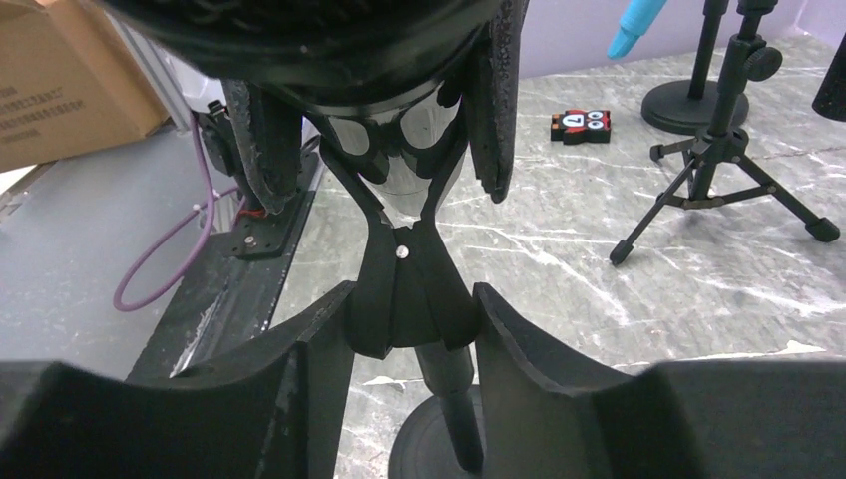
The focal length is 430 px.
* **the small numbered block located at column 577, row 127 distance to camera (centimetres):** 52.4
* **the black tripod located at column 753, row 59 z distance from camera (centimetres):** 28.7
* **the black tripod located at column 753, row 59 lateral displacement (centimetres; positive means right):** 22.2
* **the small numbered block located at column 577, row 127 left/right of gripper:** right
